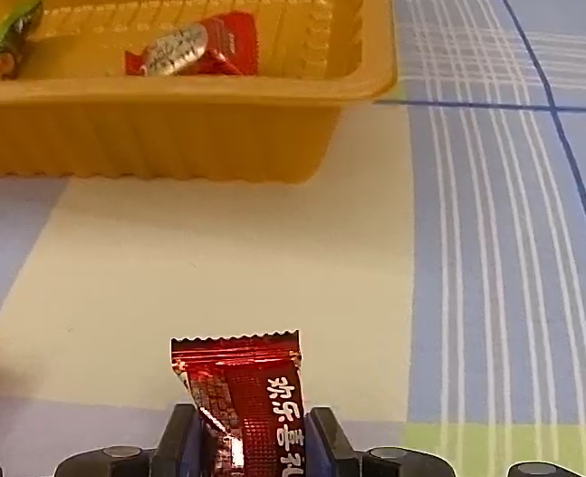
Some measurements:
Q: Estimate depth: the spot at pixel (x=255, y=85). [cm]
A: 22.1 cm
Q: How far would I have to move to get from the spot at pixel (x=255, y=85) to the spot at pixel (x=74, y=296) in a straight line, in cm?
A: 10.0 cm
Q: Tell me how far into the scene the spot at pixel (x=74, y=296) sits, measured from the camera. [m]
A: 0.239 m
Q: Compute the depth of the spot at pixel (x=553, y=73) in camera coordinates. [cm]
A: 33.9 cm
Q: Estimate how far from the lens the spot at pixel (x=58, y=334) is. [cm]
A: 22.7 cm
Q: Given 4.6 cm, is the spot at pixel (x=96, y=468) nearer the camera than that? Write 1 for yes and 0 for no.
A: 0
